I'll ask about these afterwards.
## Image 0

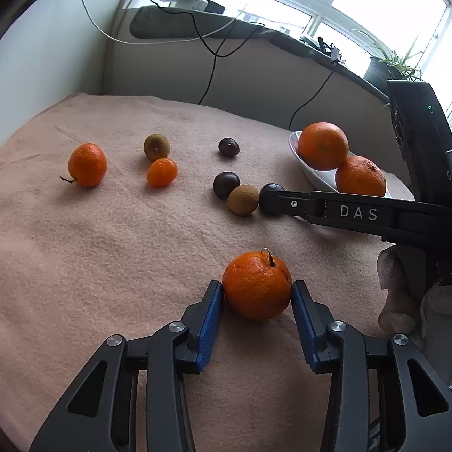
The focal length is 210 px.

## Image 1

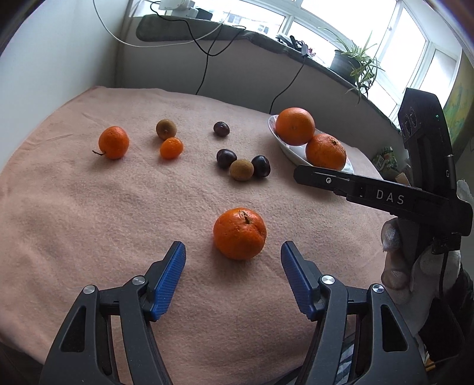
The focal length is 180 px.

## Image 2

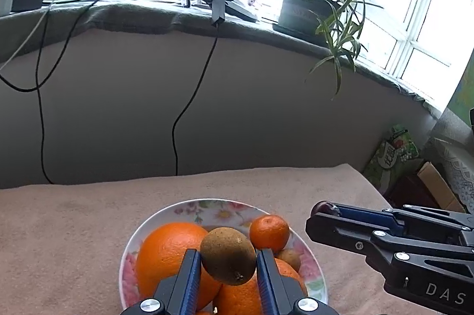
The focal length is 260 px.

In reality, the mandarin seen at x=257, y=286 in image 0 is 0.038 meters wide.
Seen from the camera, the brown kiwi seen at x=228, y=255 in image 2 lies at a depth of 0.114 meters.
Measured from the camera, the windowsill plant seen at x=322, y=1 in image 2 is 0.365 meters away.
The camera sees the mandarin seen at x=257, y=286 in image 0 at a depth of 0.105 meters.
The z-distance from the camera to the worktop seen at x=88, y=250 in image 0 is 0.106 meters.
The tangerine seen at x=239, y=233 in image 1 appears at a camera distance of 0.123 meters.
